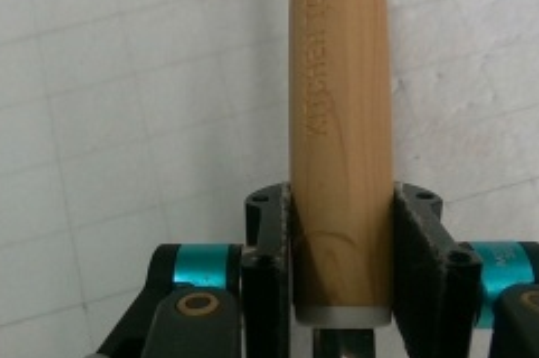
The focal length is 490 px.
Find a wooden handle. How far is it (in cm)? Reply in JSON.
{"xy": [338, 63], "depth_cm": 9.2}
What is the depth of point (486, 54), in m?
0.14
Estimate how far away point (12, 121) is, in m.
0.13
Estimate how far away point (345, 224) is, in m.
0.09
